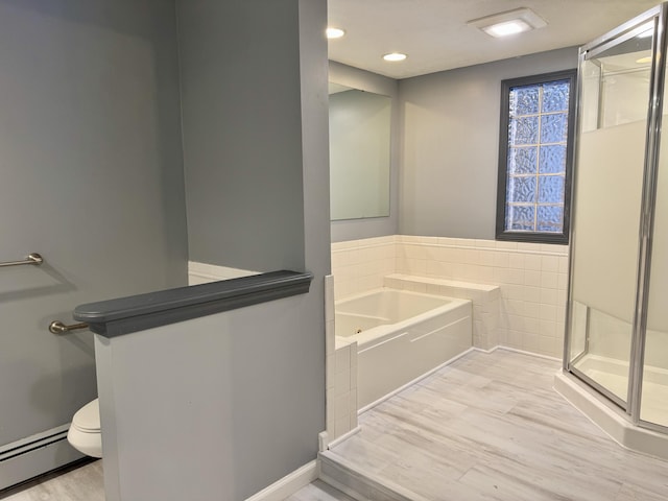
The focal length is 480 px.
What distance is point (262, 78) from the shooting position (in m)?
2.06

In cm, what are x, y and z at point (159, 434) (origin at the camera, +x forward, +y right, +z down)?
(161, -59, 62)

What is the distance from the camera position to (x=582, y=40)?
307 centimetres

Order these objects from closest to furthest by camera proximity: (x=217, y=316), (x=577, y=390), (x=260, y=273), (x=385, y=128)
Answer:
(x=217, y=316) < (x=260, y=273) < (x=577, y=390) < (x=385, y=128)

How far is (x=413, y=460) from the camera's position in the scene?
7.03ft

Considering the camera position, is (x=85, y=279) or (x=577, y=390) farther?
(x=577, y=390)

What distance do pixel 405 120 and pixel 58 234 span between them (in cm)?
290

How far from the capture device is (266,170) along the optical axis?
2.11m

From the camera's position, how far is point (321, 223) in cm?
207

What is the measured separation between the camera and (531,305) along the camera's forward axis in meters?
3.50

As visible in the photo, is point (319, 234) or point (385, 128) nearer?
point (319, 234)

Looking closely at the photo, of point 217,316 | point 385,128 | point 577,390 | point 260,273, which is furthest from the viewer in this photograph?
point 385,128

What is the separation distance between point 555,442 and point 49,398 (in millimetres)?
2368

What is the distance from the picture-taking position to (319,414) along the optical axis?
2.19 m

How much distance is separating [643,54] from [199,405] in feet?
8.46

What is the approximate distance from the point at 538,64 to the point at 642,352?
2096 millimetres

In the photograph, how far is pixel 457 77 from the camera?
148 inches

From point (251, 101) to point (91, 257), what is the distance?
1053 mm

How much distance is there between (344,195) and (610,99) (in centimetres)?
185

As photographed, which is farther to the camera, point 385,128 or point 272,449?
point 385,128

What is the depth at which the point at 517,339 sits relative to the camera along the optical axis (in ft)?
11.8

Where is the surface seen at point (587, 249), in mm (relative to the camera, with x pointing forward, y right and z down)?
(2635, 1392, -3)

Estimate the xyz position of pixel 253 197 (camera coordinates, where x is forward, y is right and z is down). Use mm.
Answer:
(2180, -368, -240)
